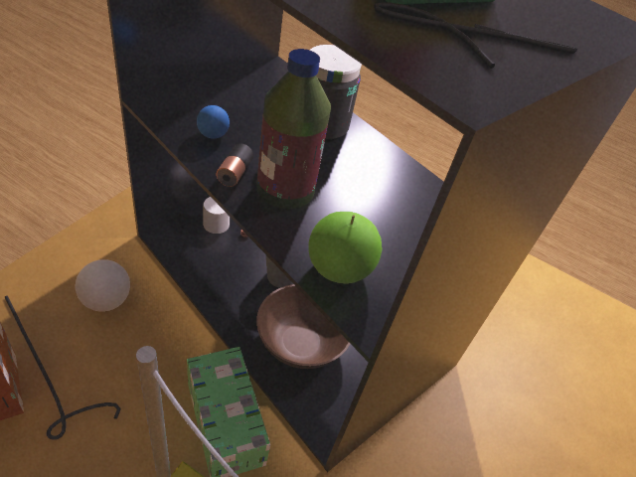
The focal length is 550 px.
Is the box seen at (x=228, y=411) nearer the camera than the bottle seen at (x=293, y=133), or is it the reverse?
bottle
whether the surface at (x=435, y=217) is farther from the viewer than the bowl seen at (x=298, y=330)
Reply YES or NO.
NO
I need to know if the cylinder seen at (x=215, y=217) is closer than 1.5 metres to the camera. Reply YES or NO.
YES
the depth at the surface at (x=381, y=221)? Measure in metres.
0.623
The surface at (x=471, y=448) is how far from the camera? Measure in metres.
0.731
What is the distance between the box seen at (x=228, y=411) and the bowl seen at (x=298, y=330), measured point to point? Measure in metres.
0.190
